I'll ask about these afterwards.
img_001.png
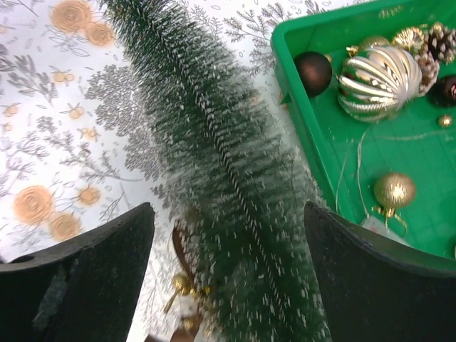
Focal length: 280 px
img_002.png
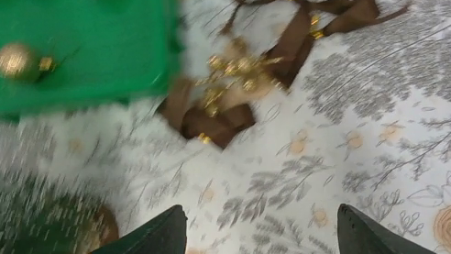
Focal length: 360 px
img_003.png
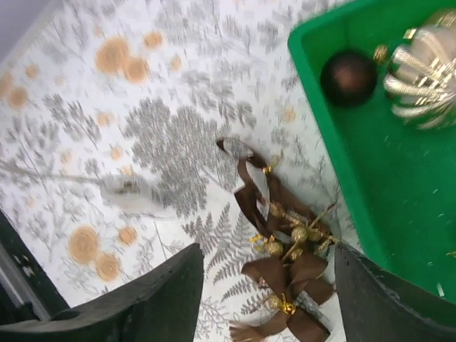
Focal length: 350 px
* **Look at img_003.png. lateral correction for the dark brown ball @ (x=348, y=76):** right
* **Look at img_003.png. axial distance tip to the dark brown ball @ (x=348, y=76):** 7.1 in
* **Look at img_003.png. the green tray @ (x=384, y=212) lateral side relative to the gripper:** right
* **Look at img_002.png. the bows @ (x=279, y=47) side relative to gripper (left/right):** right
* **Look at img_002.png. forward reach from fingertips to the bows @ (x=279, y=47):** 7.2 in
